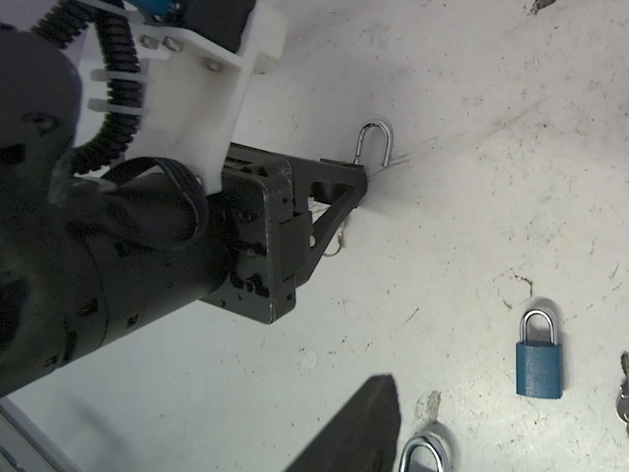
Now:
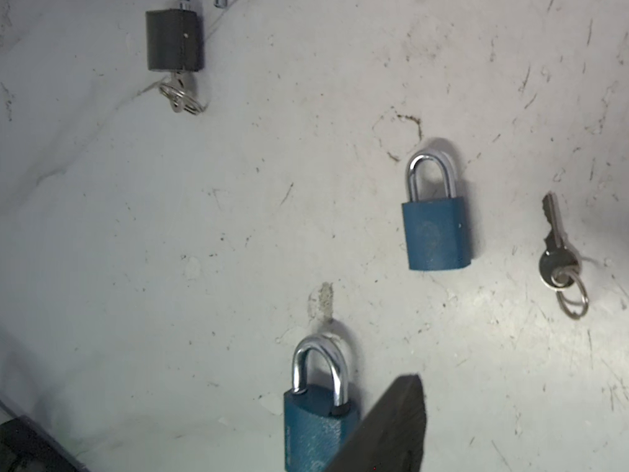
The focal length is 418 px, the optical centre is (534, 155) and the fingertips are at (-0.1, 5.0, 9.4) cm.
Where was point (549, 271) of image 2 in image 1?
[622, 410]
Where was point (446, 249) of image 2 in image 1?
[549, 383]
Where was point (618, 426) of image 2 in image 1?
out of view
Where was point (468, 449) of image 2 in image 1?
out of view
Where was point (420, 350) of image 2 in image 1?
[510, 456]
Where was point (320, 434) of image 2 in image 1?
out of view
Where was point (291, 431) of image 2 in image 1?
out of view
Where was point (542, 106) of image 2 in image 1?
[625, 291]
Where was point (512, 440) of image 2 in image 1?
out of view
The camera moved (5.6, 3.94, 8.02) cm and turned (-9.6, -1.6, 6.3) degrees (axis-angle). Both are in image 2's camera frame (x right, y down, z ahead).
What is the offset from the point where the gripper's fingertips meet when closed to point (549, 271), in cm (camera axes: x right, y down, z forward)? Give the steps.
Match in image 1: (622, 410)
Lens distortion: small
Without the rotation = (622, 410) rotated by (9.6, 1.6, -6.3) degrees = (649, 313)
Parallax in x = 649 - 549 = 100 px
Pixels from centre = 649 - 534 = 115 px
Depth = (focal length * move right - pixels from centre * move ahead) / parallax = (418 * 5.6 - 115 * 8.02) / 100 = (2340.8 - 922.3) / 100 = 1418.5 / 100 = 14.2 cm
Right of the camera ~ 0.5 cm
Down from the camera ~ 3.7 cm
Offset = (right, down, depth) - fingertips = (0.5, 3.7, 14.2) - (-0.1, 5.0, 9.4) = (0.6, -1.3, 4.8) cm
Between the fingers? no
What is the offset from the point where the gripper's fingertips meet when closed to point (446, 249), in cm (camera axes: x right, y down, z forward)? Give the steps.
Match in image 1: (549, 383)
Lens distortion: small
Without the rotation = (549, 383) rotated by (9.6, 1.6, -6.3) degrees = (579, 296)
Parallax in x = 579 - 446 = 133 px
Pixels from centre = 579 - 534 = 45 px
Depth = (focal length * move right - pixels from centre * move ahead) / parallax = (418 * 5.6 - 45 * 8.02) / 133 = (2340.8 - 360.9) / 133 = 1979.9 / 133 = 14.9 cm
Right of the camera ~ -3.1 cm
Down from the camera ~ 3.1 cm
Offset = (right, down, depth) - fingertips = (-3.1, 3.1, 14.9) - (-0.1, 5.0, 9.4) = (-3.0, -1.9, 5.5) cm
Between the fingers? no
